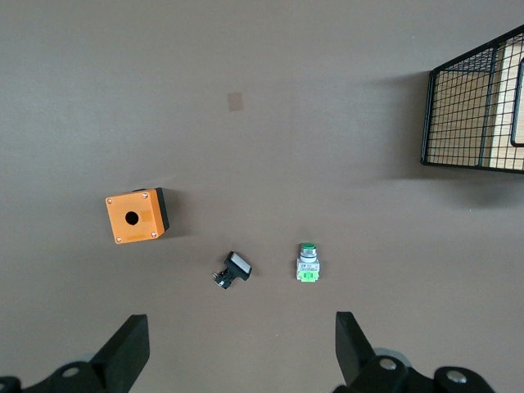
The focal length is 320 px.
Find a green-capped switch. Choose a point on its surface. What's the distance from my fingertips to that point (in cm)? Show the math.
Where the fingertips would meet: pixel (244, 320), depth: about 16.4 cm
Green-capped switch: pixel (307, 263), depth: about 55.3 cm
Forward = object depth - fingertip depth = 55.3 - 16.4 = 38.9 cm
Right of the fingertips: about 8.5 cm
Down from the fingertips: about 4.8 cm
Distance = sqrt(forward^2 + right^2 + down^2) = sqrt(38.9^2 + 8.5^2 + 4.8^2) = 40.1 cm
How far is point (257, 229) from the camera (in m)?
0.569
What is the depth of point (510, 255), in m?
0.577
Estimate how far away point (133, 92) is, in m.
0.532
